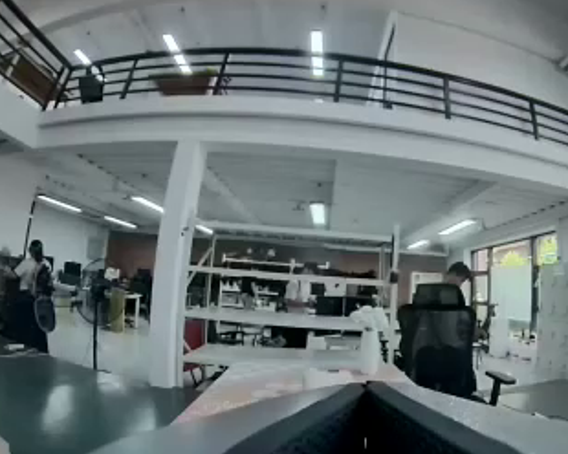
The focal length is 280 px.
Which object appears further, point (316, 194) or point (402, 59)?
point (316, 194)

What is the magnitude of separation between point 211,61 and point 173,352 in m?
3.37

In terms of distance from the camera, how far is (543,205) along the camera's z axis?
3120 millimetres

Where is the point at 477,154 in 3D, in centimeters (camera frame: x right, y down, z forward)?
(190.6, -77.9, 230.6)

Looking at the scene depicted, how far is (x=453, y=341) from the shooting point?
136.8 centimetres

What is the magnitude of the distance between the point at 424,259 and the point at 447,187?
2774 millimetres

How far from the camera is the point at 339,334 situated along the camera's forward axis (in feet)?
10.12

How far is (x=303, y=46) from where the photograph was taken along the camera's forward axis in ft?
17.84

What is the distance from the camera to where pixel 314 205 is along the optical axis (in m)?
3.98

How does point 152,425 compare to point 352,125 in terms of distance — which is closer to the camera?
point 152,425

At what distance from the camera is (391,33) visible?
361.1 centimetres

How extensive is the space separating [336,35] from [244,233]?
14.875ft

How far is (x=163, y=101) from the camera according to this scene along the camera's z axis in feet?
9.22

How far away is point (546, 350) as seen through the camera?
2591 millimetres

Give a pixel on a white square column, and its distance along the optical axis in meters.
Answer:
(174,266), 2.539 meters

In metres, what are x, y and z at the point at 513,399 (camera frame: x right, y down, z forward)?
(2.229, 1.813, 1.869)

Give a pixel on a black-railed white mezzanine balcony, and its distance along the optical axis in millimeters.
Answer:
(332, 85), 2957 millimeters

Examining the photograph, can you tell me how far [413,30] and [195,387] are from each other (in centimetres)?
523.8

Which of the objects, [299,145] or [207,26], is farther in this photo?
[207,26]
